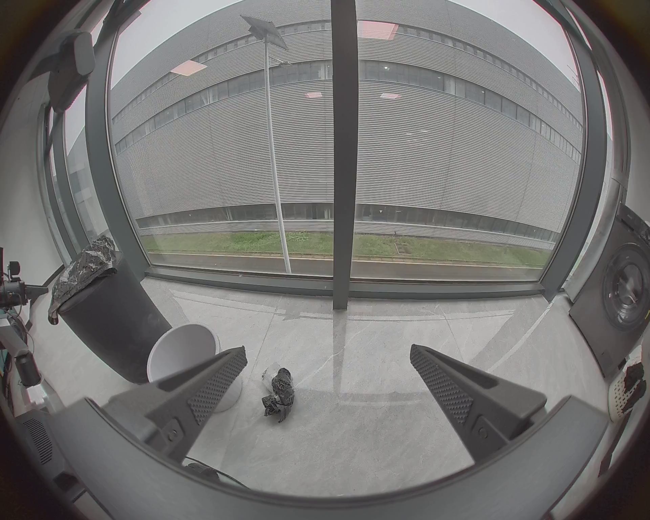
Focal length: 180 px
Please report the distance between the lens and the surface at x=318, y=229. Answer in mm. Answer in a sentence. From the lens, the surface at x=318, y=229 is about 762 millimetres away.
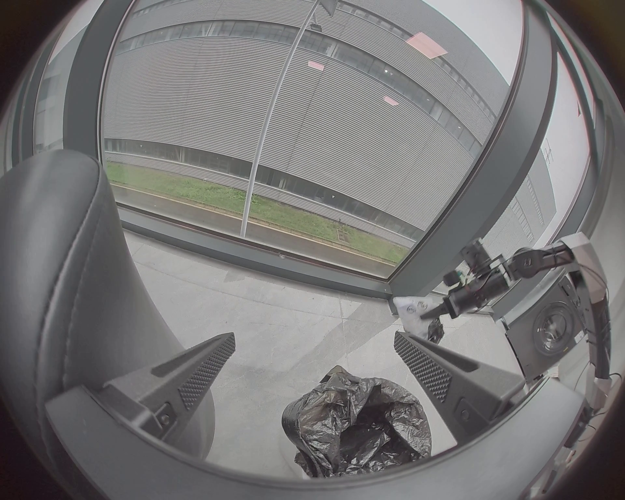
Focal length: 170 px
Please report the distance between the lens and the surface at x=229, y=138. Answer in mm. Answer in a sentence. From the lens, the surface at x=229, y=138 is about 404 millimetres away.
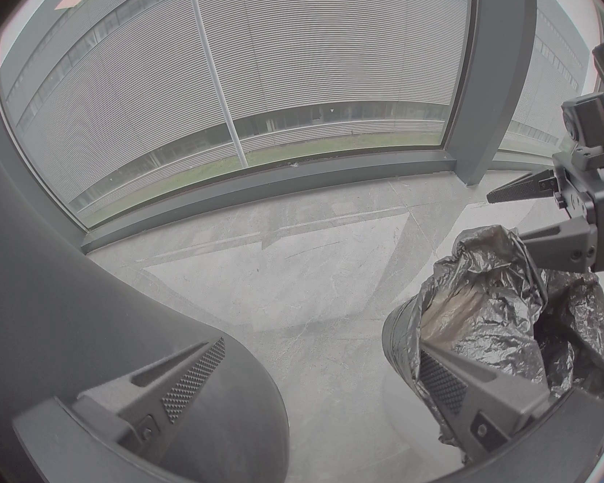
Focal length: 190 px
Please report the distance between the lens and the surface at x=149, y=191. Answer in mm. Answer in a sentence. From the lens, the surface at x=149, y=191 is about 505 millimetres away.
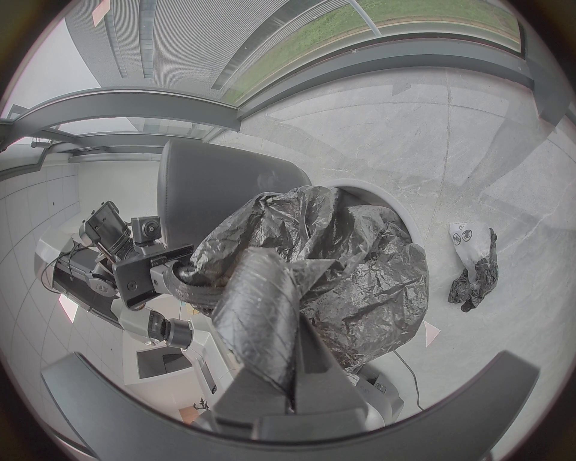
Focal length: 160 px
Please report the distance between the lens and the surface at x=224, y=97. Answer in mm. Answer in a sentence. From the lens, the surface at x=224, y=97 is about 751 millimetres away.
